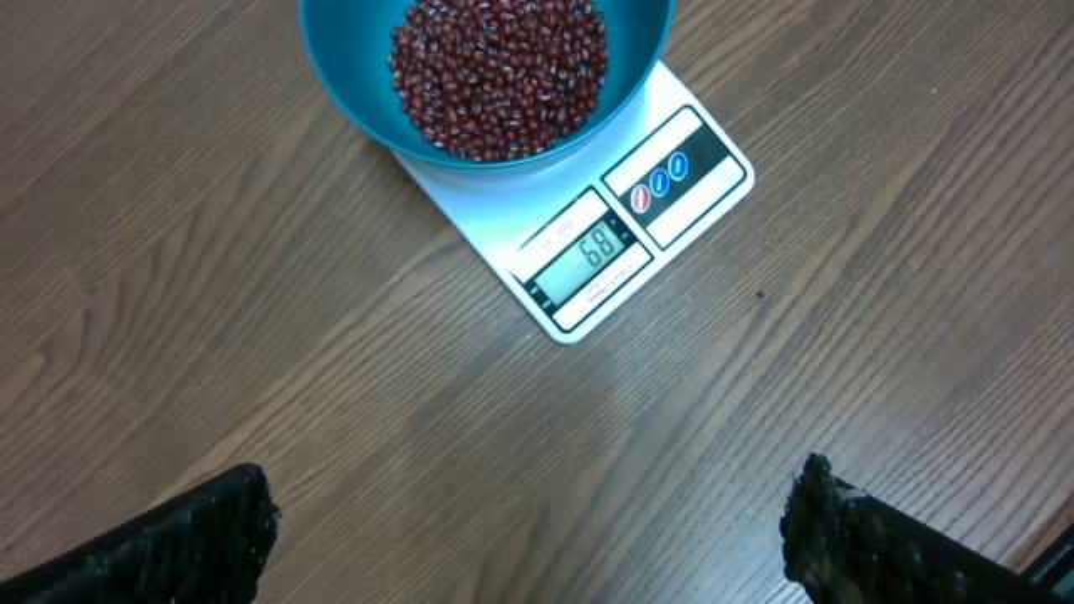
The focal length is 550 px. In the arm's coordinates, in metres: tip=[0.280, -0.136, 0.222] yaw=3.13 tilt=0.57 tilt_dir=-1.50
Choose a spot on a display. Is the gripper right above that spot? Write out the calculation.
Display: pixel (594, 250)
Spot straight below the gripper: (557, 402)
Error right in the image ~ 0.022 m
Error up in the image ~ 0.087 m
Image right, in the arm's axes = (cos(yaw), sin(yaw)) = (cos(3.13), sin(3.13)) = (-1.000, 0.012)
Image up, in the arm's axes = (-sin(yaw), cos(yaw)) = (-0.012, -1.000)
Move = error right * image right + error up * image up = 0.022 * (-1.000, 0.012) + 0.087 * (-0.012, -1.000) = (-0.023, -0.087) m
Target = tip + move = (0.280, -0.136) + (-0.023, -0.087) = (0.257, -0.223) m
Distance to move = sqrt((-0.023)**2 + (-0.087)**2) = 0.090 m
Lined up (within 0.02 m)? 0.090 >= 0.02, so no
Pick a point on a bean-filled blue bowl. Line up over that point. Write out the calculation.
Bean-filled blue bowl: pixel (348, 26)
Spot straight below the gripper: (557, 402)
Error right in the image ~ -0.104 m
Error up in the image ~ 0.190 m
Image right, in the arm's axes = (cos(yaw), sin(yaw)) = (cos(3.13), sin(3.13)) = (-1.000, 0.012)
Image up, in the arm's axes = (-sin(yaw), cos(yaw)) = (-0.012, -1.000)
Move = error right * image right + error up * image up = -0.104 * (-1.000, 0.012) + 0.190 * (-0.012, -1.000) = (0.102, -0.191) m
Target = tip + move = (0.280, -0.136) + (0.102, -0.191) = (0.382, -0.327) m
Distance to move = sqrt(0.102**2 + (-0.191)**2) = 0.217 m
Lined up already (within 0.02 m)? 0.217 >= 0.02, so no
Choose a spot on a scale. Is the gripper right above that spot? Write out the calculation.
Scale: pixel (576, 220)
Spot straight below the gripper: (557, 402)
Error right in the image ~ 0.011 m
Error up in the image ~ 0.104 m
Image right, in the arm's axes = (cos(yaw), sin(yaw)) = (cos(3.13), sin(3.13)) = (-1.000, 0.012)
Image up, in the arm's axes = (-sin(yaw), cos(yaw)) = (-0.012, -1.000)
Move = error right * image right + error up * image up = 0.011 * (-1.000, 0.012) + 0.104 * (-0.012, -1.000) = (-0.012, -0.104) m
Target = tip + move = (0.280, -0.136) + (-0.012, -0.104) = (0.268, -0.240) m
Distance to move = sqrt((-0.012)**2 + (-0.104)**2) = 0.105 m
Lined up (within 0.02 m)? 0.105 >= 0.02, so no
